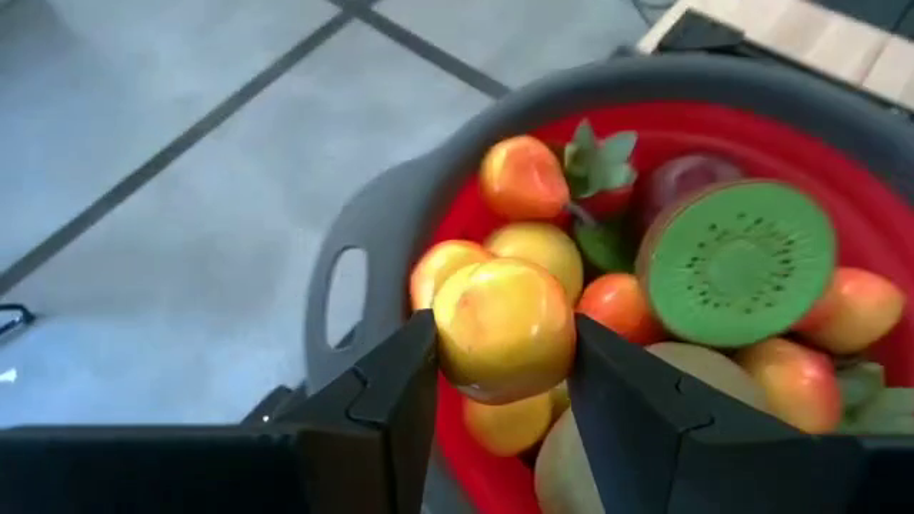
Question: Is the breadth of the yellow-orange round fruit near (503, 327) smaller than 2.1 in?
Answer: Yes

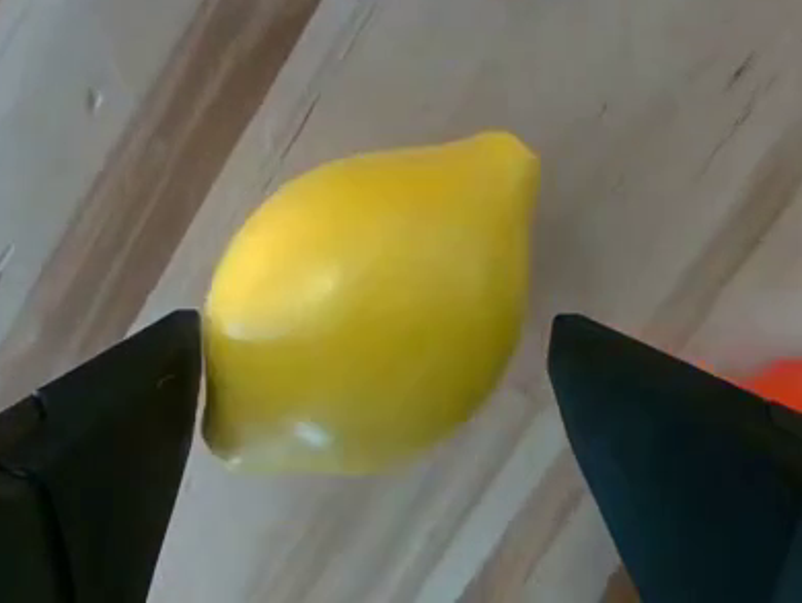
Question: Is the breadth of the lemon near (360, 307) smaller than 4 in?
Answer: Yes

